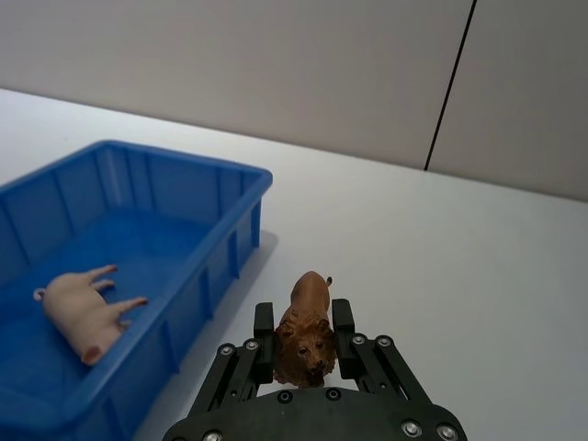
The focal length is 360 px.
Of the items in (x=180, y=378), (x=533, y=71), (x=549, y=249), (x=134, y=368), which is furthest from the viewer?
(x=533, y=71)

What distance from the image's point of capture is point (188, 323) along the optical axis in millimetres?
239

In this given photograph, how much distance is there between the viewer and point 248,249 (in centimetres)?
33.7

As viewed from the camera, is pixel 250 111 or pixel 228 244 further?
pixel 250 111

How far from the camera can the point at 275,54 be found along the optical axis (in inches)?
20.59

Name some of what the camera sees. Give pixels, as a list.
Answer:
- lion (312, 288)

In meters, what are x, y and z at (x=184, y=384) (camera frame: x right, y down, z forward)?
(-0.070, 0.105, 0.231)

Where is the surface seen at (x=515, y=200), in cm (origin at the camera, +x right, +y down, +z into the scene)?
(29.2, -2.7, 47.0)

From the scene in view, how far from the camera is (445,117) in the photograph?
1.618 ft

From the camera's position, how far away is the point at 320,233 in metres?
0.385

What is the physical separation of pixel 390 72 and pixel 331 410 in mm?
475

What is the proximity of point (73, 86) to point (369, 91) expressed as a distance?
0.537m

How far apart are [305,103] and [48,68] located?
19.29 inches

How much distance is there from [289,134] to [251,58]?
12.6cm

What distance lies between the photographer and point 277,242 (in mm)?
367

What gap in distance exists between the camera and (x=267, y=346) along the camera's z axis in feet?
0.494

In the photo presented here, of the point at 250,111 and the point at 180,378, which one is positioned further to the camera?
the point at 250,111

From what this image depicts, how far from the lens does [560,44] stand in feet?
1.356
